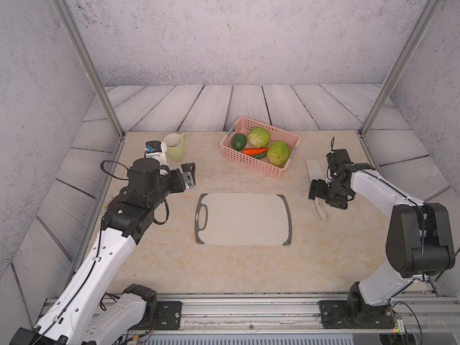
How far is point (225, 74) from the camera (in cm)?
104.1
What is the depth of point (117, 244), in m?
0.476
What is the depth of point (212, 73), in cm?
104.0
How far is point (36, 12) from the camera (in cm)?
74.0
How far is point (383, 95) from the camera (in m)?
1.087
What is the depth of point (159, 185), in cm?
58.9
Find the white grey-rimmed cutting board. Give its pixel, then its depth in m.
(249, 219), 0.952 m
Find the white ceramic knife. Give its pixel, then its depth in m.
(315, 172), 1.082 m
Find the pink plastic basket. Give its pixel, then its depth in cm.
(242, 125), 121.6 cm
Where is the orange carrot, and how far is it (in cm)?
(249, 152), 112.8 cm
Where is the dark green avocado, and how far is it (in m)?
(238, 142), 1.149 m
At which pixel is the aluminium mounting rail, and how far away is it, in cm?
(429, 314), 75.8 cm
